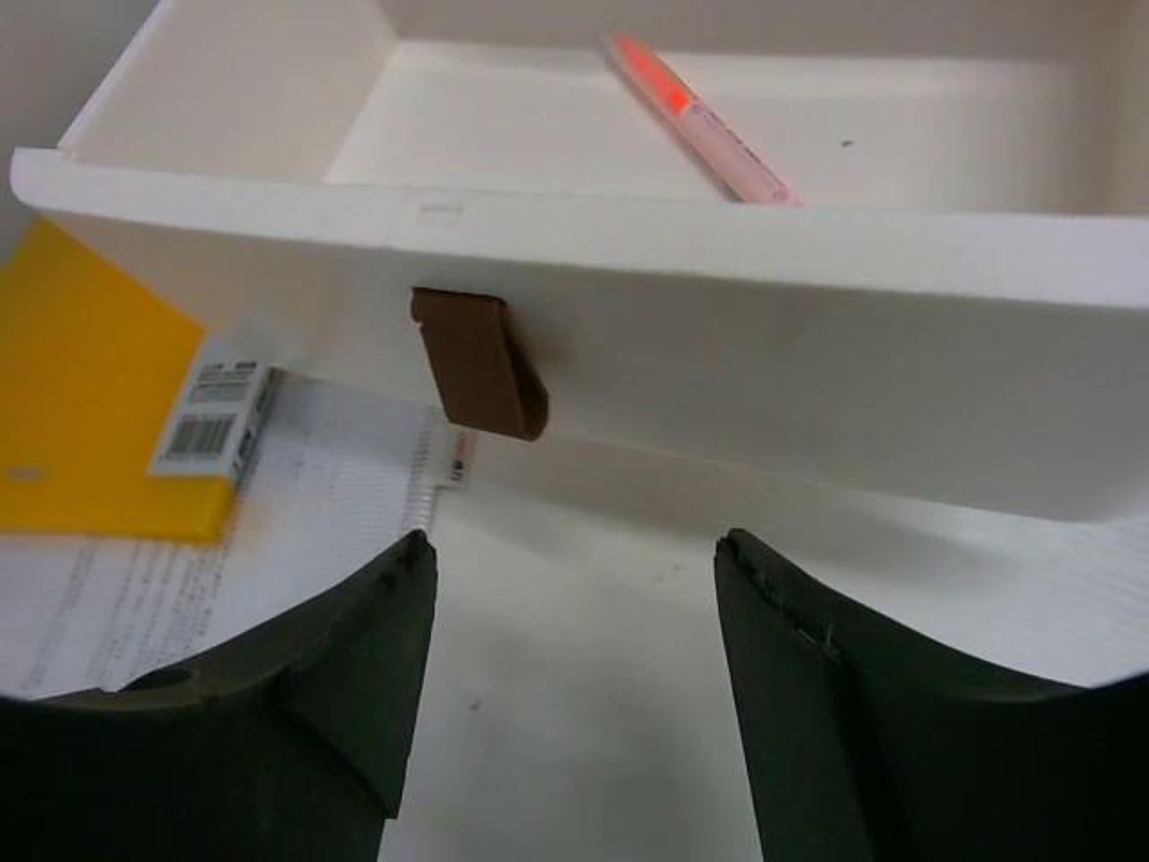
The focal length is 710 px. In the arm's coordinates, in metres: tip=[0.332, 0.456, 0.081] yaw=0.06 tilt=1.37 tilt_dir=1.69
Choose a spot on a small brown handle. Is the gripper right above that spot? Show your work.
Small brown handle: pixel (492, 390)
Going straight down, the gripper lands at: (655, 642)
Error right in the image ≈ -0.009 m
Error up in the image ≈ 0.026 m
Image right, in the arm's axes = (cos(yaw), sin(yaw)) = (cos(0.06), sin(0.06)) = (0.998, 0.060)
Image up, in the arm's axes = (-sin(yaw), cos(yaw)) = (-0.060, 0.998)
Move = error right × image right + error up × image up = -0.009 × (0.998, 0.060) + 0.026 × (-0.060, 0.998) = (-0.011, 0.025) m
New position = tip + move = (0.332, 0.456) + (-0.011, 0.025) = (0.321, 0.481) m
Length of the move = √((-0.011)² + 0.025²) = 0.027 m
Lined up (within 0.02 m)? 0.027 ≥ 0.02, so no
